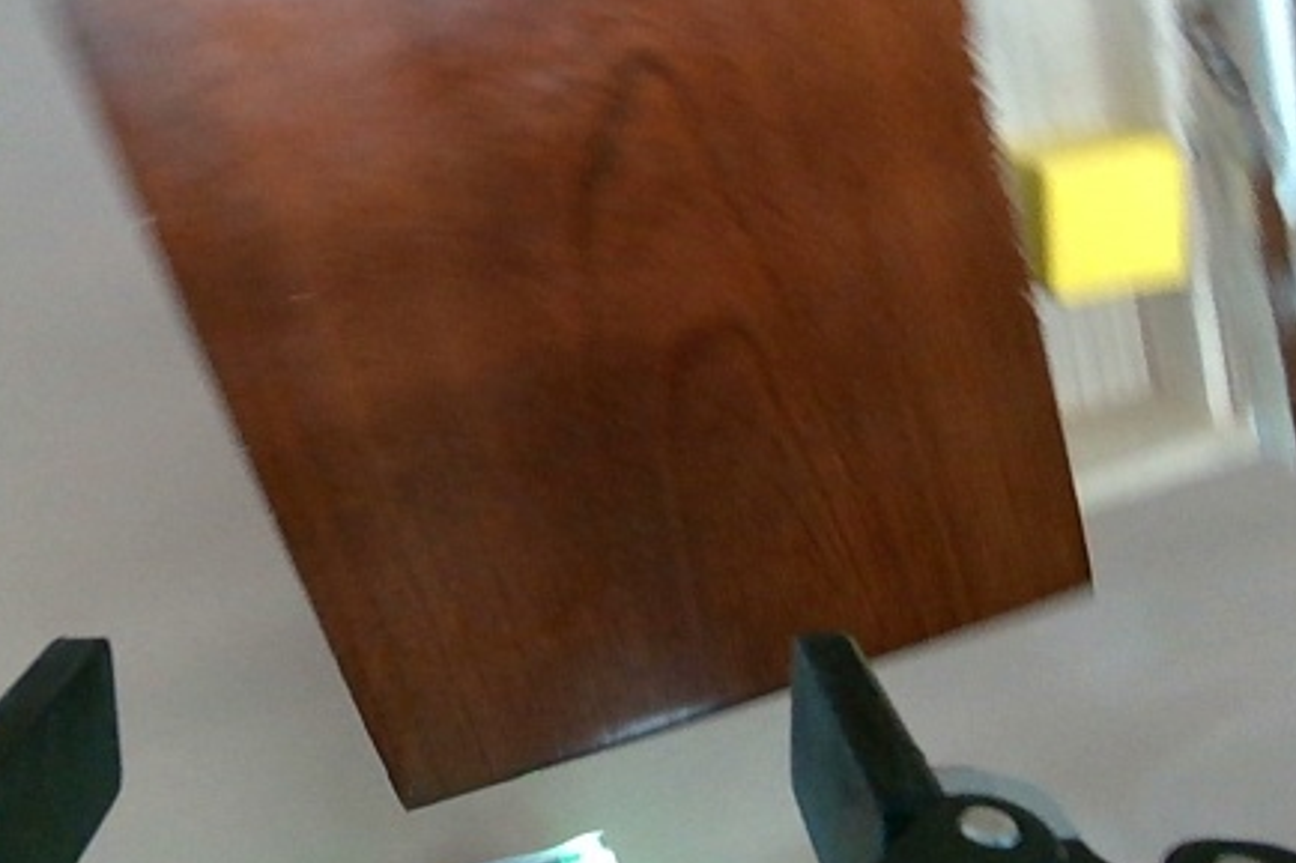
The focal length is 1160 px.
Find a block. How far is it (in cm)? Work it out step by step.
Pixel: (1109, 213)
Opposite edges: (1092, 137), (1116, 296)
Apparent span = sqrt((1116 - 1092)**2 + (296 - 137)**2) = 161 px
Actual span ~ 5.9 cm
Distance = focal length * actual span / apparent span = 1160 * 5.9 / 161 = 42.5 cm
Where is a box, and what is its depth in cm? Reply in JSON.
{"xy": [574, 201], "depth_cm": 35.3}
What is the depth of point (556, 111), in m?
0.345
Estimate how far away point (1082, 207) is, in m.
0.413
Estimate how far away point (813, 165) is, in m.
0.353
